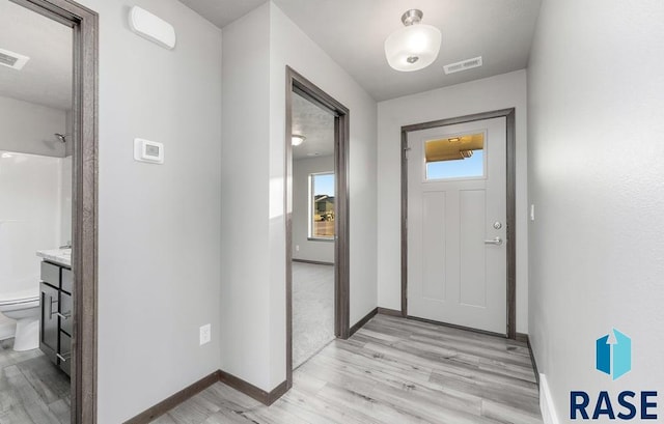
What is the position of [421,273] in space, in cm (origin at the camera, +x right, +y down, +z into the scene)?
(101, 69, 312)

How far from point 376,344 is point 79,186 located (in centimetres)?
244

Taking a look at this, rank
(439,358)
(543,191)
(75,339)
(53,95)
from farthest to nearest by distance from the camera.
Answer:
(53,95)
(439,358)
(543,191)
(75,339)

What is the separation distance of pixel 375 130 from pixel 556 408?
2820 mm

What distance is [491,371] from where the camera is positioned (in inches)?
83.2

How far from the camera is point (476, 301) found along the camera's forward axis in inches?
112

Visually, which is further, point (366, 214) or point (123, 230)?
point (366, 214)

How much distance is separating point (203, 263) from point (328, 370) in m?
1.23

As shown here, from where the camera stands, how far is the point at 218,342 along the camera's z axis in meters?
1.98

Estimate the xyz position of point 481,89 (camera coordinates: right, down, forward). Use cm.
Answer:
(151, -124, 281)

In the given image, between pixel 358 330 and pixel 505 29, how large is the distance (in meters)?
2.88

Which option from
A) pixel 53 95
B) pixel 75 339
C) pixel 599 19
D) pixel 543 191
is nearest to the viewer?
pixel 599 19

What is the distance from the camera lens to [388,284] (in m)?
3.29

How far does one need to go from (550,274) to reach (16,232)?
15.0 ft

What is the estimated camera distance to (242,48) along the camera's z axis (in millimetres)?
1903

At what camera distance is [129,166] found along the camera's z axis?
5.03 ft

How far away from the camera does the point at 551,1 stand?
4.93ft

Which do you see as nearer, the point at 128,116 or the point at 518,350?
the point at 128,116

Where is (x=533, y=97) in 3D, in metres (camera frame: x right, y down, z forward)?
(1.58, -0.89, 2.18)

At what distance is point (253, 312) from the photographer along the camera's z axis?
5.95ft

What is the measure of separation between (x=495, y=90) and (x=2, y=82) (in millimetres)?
4568

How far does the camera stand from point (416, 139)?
124 inches

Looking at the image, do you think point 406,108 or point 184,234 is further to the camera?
point 406,108
